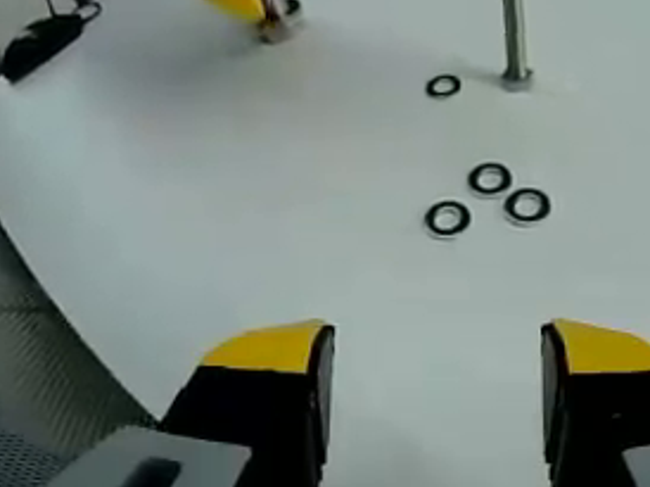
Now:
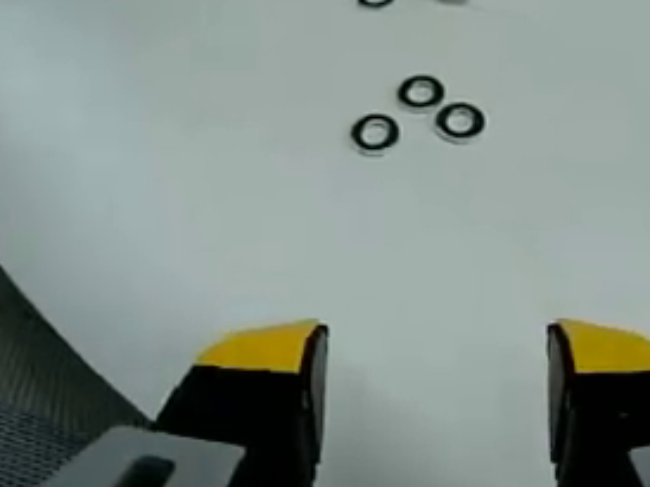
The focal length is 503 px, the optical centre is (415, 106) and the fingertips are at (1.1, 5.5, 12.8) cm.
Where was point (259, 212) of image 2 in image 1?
[335, 294]
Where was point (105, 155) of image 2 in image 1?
[183, 239]
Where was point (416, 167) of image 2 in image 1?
[485, 251]
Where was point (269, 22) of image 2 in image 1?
[340, 113]
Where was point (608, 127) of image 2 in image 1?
out of view
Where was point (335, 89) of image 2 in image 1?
[406, 177]
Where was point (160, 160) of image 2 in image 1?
[237, 245]
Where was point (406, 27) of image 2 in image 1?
[473, 115]
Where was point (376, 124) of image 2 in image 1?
[447, 211]
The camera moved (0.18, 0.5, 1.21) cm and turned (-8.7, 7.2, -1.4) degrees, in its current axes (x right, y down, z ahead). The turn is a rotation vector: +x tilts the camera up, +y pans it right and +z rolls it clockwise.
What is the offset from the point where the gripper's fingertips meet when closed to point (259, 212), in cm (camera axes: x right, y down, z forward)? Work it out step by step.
In image 1: (335, 294)
Lens distortion: too large to triangulate
Estimated depth ≈ 18.0 cm
Right of the camera ≈ -5.9 cm
Down from the camera ≈ 4.0 cm
From the fingertips = (right, down, depth) - fingertips = (-5.9, 4.0, 18.0) - (1.1, 5.5, 12.8) = (-7.0, -1.5, 5.2) cm
Is that point where the fingertips would close? no
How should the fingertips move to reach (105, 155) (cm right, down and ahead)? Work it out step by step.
In image 1: (183, 239)
Lens distortion: too large to triangulate
Estimated depth ≈ 20.3 cm
Right of the camera ≈ -14.6 cm
Down from the camera ≈ 2.3 cm
From the fingertips = (right, down, depth) - fingertips = (-14.6, 2.3, 20.3) - (1.1, 5.5, 12.8) = (-15.7, -3.2, 7.5) cm
Is that point where the fingertips would close? no
